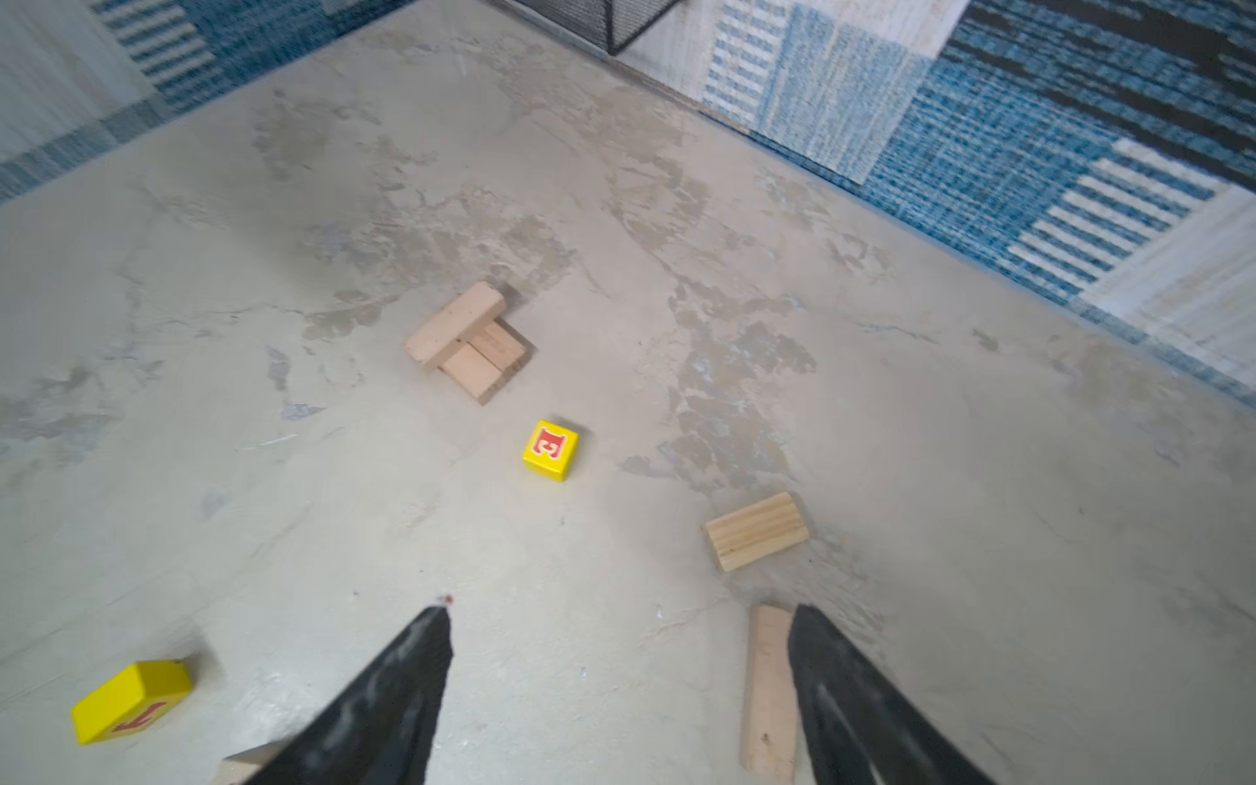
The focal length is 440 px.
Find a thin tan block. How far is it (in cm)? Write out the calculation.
Position in the image: (477, 306)
Opposite edges: (415, 359), (495, 290)
Size in the image = sqrt((495 - 415)**2 + (359 - 290)**2) = 106 px
Actual size ~ 7.4 cm
Distance = focal length * actual size / size in the image = 440 * 7.4 / 106 = 30.7 cm
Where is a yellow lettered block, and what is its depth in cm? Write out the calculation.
Position in the image: (141, 693)
Opposite edges: (112, 678), (147, 726)
Size in the image = sqrt((147 - 112)**2 + (726 - 678)**2) = 59 px
Actual size ~ 3.1 cm
Distance = focal length * actual size / size in the image = 440 * 3.1 / 59 = 23.1 cm
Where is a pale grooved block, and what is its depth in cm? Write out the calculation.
Position in the image: (761, 530)
Opposite edges: (713, 548), (799, 513)
Size in the image = sqrt((799 - 713)**2 + (548 - 513)**2) = 93 px
Actual size ~ 6.0 cm
Distance = focal length * actual size / size in the image = 440 * 6.0 / 93 = 28.4 cm
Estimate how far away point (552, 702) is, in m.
0.246
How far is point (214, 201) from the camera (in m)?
0.401
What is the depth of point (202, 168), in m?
0.419
